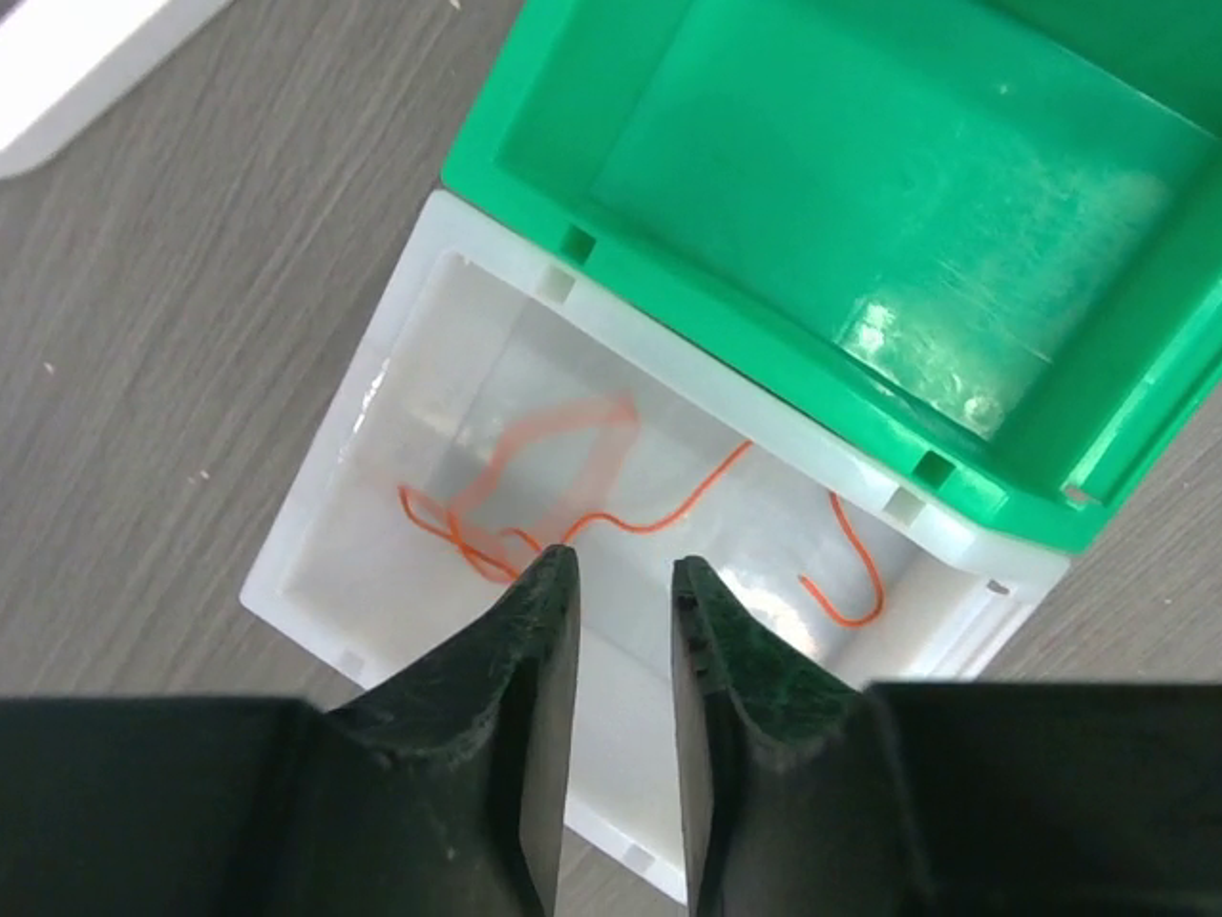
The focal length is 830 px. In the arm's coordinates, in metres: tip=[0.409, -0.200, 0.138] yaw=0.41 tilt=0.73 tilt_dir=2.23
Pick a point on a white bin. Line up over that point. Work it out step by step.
White bin: pixel (501, 342)
Spot straight below the gripper: (705, 460)
Offset right in the picture ≈ -0.062 m
Offset up in the picture ≈ 0.037 m
Picture right, in the arm's axes = (cos(yaw), sin(yaw)) = (cos(0.41), sin(0.41)) = (0.917, 0.399)
Picture up, in the arm's axes = (-sin(yaw), cos(yaw)) = (-0.399, 0.917)
Move = offset right * picture right + offset up * picture up = -0.062 * (0.917, 0.399) + 0.037 * (-0.399, 0.917) = (-0.072, 0.009) m
New position = tip + move = (0.409, -0.200) + (-0.072, 0.009) = (0.337, -0.191) m
Distance to move = sqrt((-0.072)^2 + 0.009^2) = 0.073 m
Lined up to begin with (within 0.02 m)? 0.073 >= 0.02, so no
